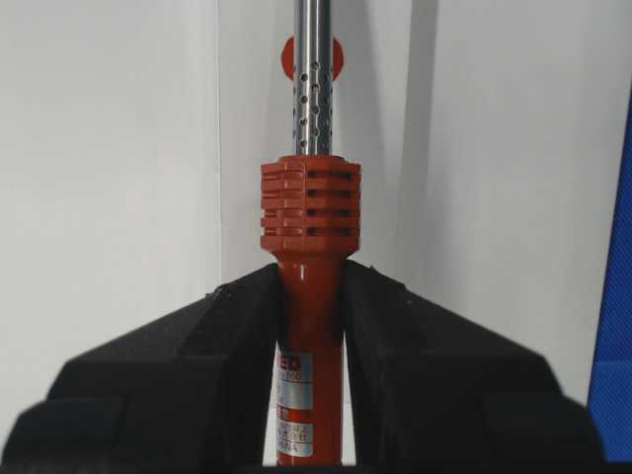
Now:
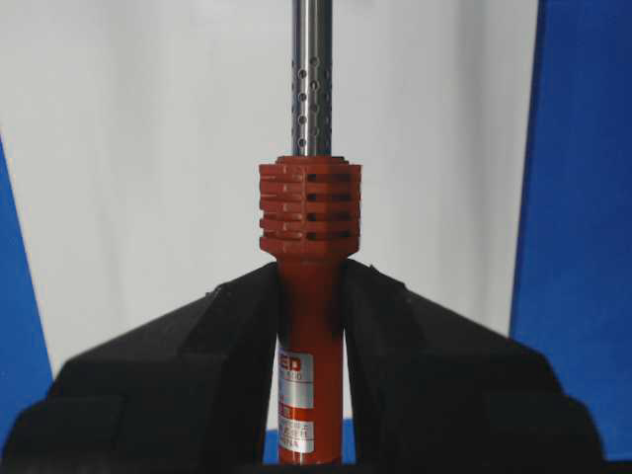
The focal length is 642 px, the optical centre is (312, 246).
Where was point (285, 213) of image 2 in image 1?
moved
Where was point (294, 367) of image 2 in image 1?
moved
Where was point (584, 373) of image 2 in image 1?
out of view
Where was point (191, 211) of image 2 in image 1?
out of view
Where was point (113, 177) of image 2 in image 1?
out of view
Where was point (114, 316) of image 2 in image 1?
out of view
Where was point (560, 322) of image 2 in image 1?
out of view
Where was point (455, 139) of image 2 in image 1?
out of view
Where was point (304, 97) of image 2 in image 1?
moved
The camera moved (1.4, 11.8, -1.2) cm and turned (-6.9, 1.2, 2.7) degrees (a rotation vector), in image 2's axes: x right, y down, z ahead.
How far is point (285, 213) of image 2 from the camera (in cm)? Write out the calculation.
In image 1: it moved, so can't triangulate
Estimated depth ≈ 14.8 cm
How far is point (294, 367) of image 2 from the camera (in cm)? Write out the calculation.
In image 1: it moved, so can't triangulate
Estimated depth ≈ 15.4 cm
